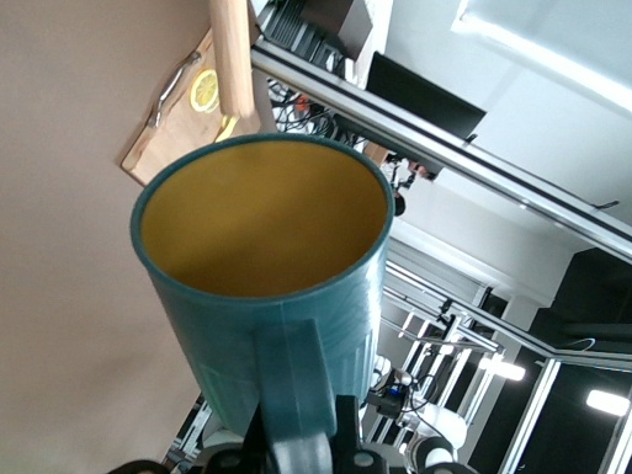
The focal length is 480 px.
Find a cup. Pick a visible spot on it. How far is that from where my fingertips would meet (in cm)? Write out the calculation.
Where the fingertips would meet: at (307, 422), depth ≈ 16.4 cm
Cup: at (261, 230), depth ≈ 18.7 cm
Ahead = object depth - fingertip depth = 18.7 - 16.4 = 2.3 cm
Right of the fingertips ≈ -1.9 cm
Down from the fingertips ≈ -6.6 cm
Total distance = sqrt(ahead^2 + right^2 + down^2) = sqrt(2.3^2 + (-1.9)^2 + (-6.6)^2) = 7.2 cm
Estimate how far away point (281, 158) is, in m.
0.18
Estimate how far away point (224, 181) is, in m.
0.17
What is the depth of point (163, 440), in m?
1.64
